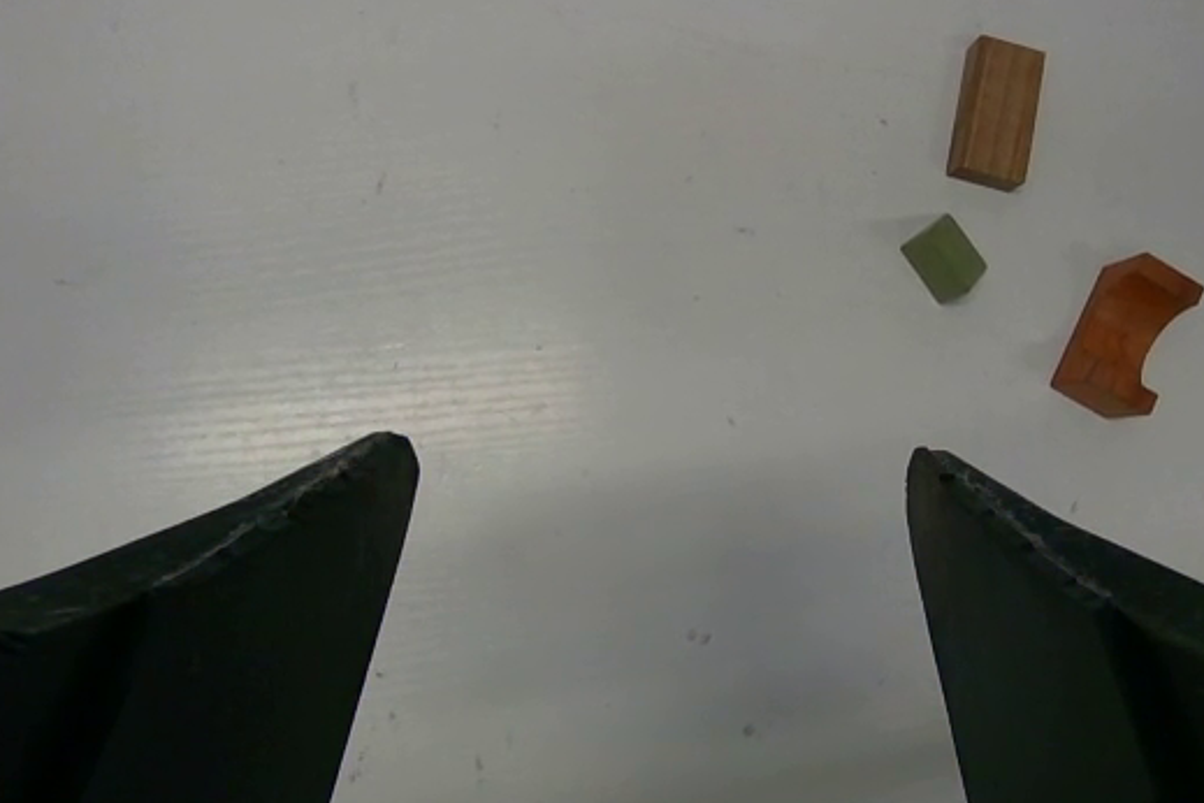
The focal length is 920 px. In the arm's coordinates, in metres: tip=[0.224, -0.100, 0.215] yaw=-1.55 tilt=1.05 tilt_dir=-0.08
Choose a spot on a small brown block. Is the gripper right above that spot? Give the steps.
Small brown block: pixel (987, 145)
Going straight down, the gripper lands at: (586, 485)
Gap right in the picture ≈ 0.160 m
Gap up in the picture ≈ 0.140 m
Picture right, in the arm's axes = (cos(yaw), sin(yaw)) = (cos(-1.55), sin(-1.55)) = (0.021, -1.000)
Picture up, in the arm's axes = (-sin(yaw), cos(yaw)) = (1.000, 0.021)
Move = gap right × picture right + gap up × picture up = 0.160 × (0.021, -1.000) + 0.140 × (1.000, 0.021) = (0.143, -0.157) m
Target = tip + move = (0.224, -0.100) + (0.143, -0.157) = (0.367, -0.257) m
Distance to move = √(0.143² + (-0.157)²) = 0.212 m
Lined up (within 0.02 m)? 0.212 ≥ 0.02, so no
